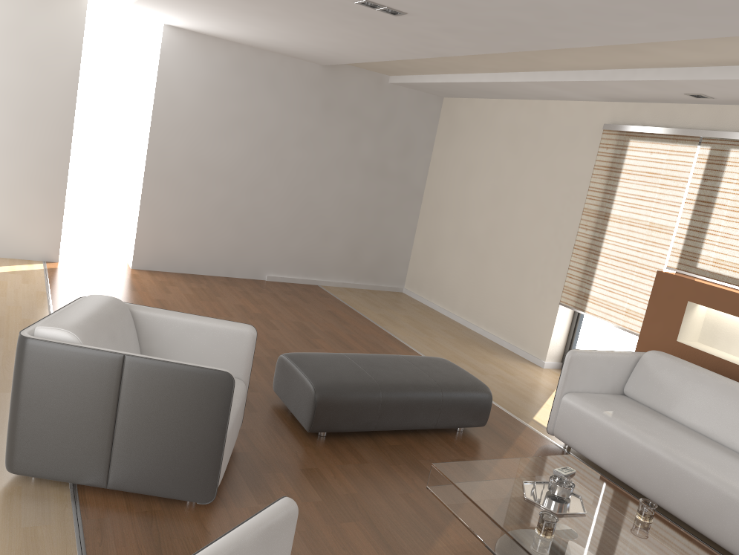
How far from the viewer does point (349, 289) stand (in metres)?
8.11

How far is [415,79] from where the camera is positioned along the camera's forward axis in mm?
7245

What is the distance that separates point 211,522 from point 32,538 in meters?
0.68

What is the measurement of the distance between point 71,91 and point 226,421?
4.81 meters

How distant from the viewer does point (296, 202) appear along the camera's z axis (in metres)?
7.62

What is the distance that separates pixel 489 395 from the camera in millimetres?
4273

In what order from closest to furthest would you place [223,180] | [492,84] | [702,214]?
[702,214] → [492,84] → [223,180]

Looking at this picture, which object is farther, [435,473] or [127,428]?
[435,473]

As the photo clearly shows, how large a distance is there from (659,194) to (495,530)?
3.63 meters

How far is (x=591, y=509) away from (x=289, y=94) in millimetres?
5606

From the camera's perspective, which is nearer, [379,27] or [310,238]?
[379,27]

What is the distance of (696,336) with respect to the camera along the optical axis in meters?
5.07

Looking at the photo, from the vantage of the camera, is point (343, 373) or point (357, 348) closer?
point (343, 373)

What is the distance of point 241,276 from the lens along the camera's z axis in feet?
24.7

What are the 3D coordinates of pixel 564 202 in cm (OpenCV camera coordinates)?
(185, -71, 624)

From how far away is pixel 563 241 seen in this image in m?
6.21

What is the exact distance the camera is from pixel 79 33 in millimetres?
6203

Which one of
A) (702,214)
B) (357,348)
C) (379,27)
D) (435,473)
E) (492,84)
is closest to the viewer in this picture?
(435,473)

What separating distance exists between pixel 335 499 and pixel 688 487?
6.21ft

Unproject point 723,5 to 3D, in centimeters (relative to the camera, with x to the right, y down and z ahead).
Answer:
(145, -111, 270)

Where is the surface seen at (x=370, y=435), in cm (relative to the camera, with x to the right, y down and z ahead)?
(1, 96, 400)

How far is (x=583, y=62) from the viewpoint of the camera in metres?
4.78

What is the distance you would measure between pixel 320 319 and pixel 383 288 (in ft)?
6.99
